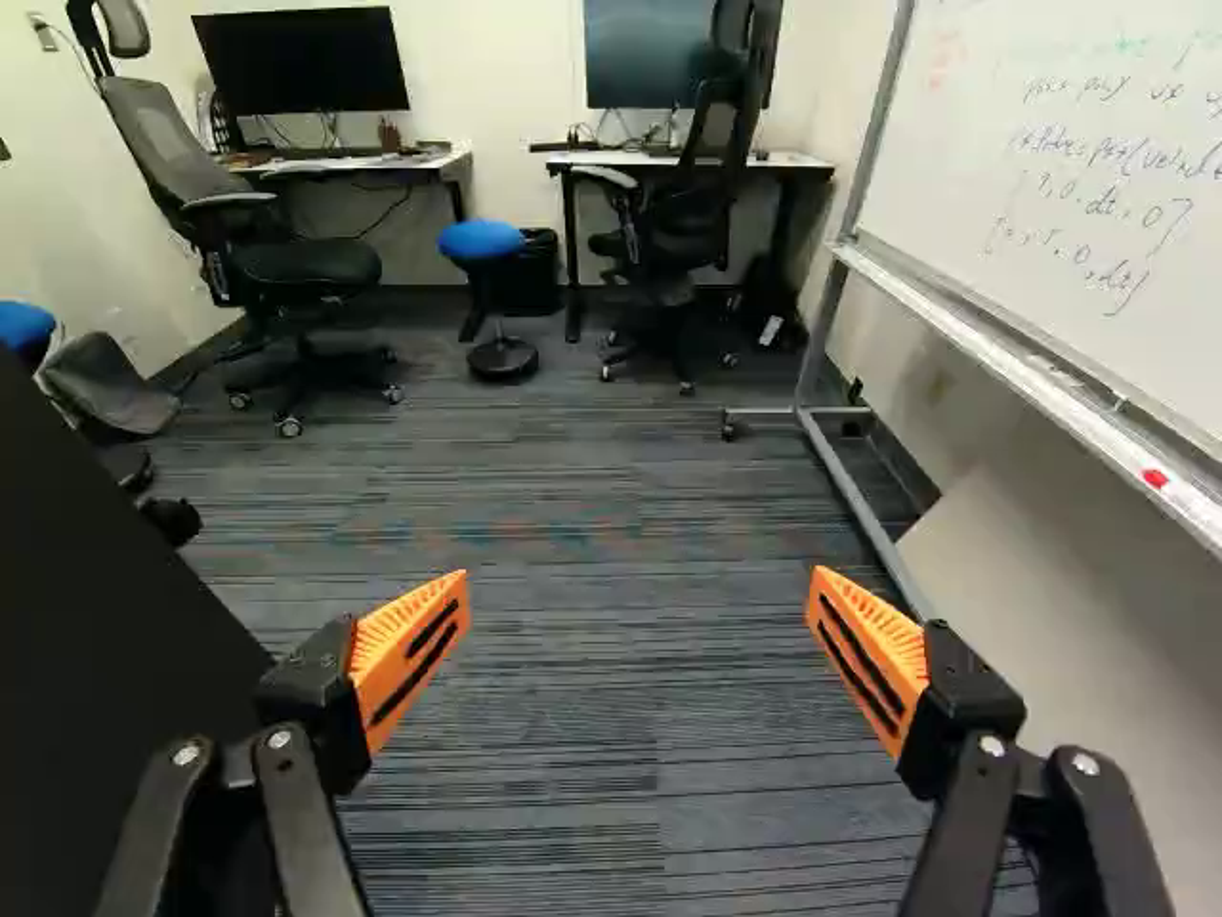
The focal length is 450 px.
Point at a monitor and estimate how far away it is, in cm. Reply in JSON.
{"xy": [287, 62], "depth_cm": 183.9}
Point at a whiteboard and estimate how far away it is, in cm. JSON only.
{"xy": [1051, 167], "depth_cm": 69.2}
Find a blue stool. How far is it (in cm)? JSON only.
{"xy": [482, 247], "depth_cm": 163.5}
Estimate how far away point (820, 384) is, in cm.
202.6
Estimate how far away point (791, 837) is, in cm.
80.1
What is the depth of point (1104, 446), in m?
0.58
